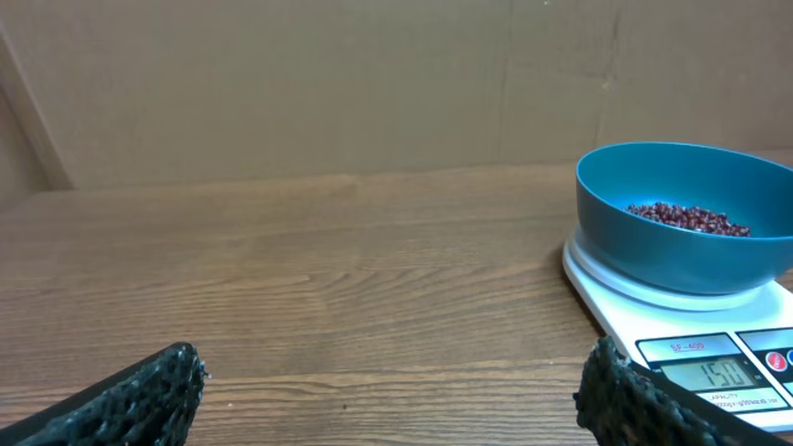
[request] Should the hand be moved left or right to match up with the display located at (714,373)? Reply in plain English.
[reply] Measured against the claw, the display located at (714,373) lies right.
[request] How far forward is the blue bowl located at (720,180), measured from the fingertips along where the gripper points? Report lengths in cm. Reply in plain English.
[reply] In the pointing direction, the distance still to close between the jaws and the blue bowl located at (720,180) is 26.9 cm.
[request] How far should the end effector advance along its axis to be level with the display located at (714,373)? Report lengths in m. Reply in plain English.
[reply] Depth-wise, along the approach, the display located at (714,373) lies in front of the fingers by 0.122 m.
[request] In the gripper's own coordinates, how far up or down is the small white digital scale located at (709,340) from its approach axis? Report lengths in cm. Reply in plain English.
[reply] In the end effector's frame, the vertical correction needed to align with the small white digital scale located at (709,340) is 12.5 cm down.
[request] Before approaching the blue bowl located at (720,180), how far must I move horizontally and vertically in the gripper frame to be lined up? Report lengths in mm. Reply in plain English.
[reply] In the gripper's frame, pointing the fingers straight at the blue bowl located at (720,180) calls for a shift of 289 mm right and 50 mm down.
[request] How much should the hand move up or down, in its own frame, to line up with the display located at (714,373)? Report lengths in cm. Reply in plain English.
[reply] The up/down offset of the display located at (714,373) from the tool axis, in the end effector's frame, is 13.2 cm down.
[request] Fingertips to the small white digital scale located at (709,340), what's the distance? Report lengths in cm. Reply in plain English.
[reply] The small white digital scale located at (709,340) sits 29.2 cm from the gripper's fingertips.
